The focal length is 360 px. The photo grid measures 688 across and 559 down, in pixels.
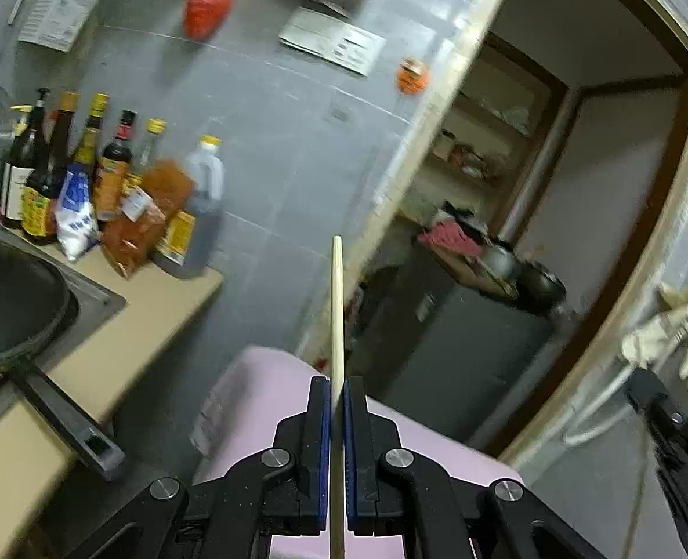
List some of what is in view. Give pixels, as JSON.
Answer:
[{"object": "wooden chopstick", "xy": [337, 307]}]

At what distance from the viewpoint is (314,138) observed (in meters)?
0.612

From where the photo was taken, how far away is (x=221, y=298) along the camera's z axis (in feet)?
2.355

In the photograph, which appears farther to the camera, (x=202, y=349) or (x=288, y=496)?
(x=202, y=349)

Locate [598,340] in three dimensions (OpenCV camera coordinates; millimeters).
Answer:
(704, 156, 789)

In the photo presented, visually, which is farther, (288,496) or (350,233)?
(350,233)

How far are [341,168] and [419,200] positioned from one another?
140.2 centimetres

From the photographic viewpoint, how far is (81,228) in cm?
48.4

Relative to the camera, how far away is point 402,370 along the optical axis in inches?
46.98

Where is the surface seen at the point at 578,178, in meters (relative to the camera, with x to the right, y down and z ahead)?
(1.106, -0.489, 1.368)

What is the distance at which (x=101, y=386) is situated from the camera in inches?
12.52

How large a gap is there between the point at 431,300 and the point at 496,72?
1514 mm

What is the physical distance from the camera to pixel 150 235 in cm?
52.7

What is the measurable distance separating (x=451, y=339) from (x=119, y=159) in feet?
3.538

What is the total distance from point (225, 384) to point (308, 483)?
20.53 inches

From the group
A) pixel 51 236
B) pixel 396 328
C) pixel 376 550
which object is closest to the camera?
pixel 376 550

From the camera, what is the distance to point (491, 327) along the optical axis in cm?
114.3

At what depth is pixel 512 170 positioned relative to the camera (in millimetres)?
1837
